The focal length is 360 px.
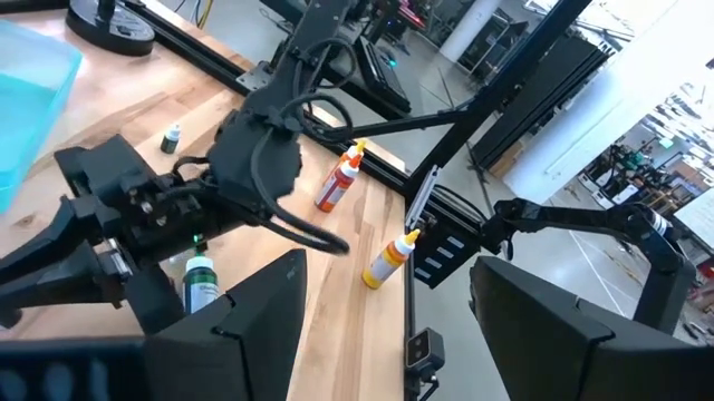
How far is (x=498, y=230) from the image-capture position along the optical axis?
853 millimetres

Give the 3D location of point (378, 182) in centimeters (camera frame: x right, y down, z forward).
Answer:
(4.2, -5.2, 80.6)

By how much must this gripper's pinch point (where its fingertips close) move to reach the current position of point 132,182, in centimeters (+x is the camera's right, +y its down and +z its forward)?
(-15.5, -3.4, 11.9)

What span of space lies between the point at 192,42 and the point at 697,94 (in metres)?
5.04

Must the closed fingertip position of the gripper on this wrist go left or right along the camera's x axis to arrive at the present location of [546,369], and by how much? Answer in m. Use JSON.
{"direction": "right", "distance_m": 0.027}

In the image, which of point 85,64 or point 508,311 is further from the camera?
point 85,64

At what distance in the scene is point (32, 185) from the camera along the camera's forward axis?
36.1cm

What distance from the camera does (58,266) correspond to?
0.24 metres

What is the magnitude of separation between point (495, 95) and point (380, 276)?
0.38 m

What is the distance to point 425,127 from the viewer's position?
0.72 metres

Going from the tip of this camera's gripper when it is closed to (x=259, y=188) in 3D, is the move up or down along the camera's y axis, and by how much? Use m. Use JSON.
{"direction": "up", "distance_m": 0.030}

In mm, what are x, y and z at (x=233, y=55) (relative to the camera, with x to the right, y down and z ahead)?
(-284, -339, 809)

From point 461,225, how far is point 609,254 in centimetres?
431.2

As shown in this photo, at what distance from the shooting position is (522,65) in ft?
1.94

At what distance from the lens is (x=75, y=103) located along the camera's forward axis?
464 mm

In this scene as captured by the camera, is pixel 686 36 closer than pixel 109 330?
No

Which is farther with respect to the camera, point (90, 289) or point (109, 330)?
point (109, 330)

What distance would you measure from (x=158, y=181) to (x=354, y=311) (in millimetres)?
329

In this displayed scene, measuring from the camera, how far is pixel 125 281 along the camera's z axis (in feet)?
0.79

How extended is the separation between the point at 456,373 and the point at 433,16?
469.9cm

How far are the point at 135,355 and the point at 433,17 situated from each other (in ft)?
18.41

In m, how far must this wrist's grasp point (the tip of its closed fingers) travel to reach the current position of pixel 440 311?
1.96

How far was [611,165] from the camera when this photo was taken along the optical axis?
4.28m

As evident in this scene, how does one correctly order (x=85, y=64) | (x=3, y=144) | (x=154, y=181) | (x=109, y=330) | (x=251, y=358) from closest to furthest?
1. (x=251, y=358)
2. (x=154, y=181)
3. (x=109, y=330)
4. (x=3, y=144)
5. (x=85, y=64)

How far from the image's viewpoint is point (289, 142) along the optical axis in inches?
10.88

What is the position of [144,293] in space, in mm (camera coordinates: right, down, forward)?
(-138, 57, 229)

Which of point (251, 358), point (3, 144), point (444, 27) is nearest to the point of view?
point (251, 358)
